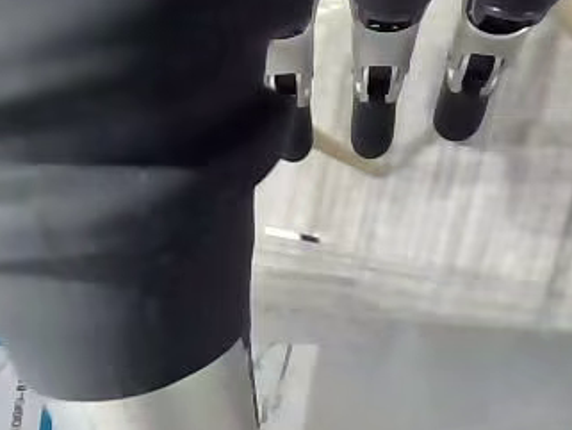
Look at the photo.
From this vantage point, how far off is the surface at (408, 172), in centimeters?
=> 81.6 centimeters.
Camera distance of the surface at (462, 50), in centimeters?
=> 16.2 centimeters.
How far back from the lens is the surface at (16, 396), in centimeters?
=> 11.8 centimeters.
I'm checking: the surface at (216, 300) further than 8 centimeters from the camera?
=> No.
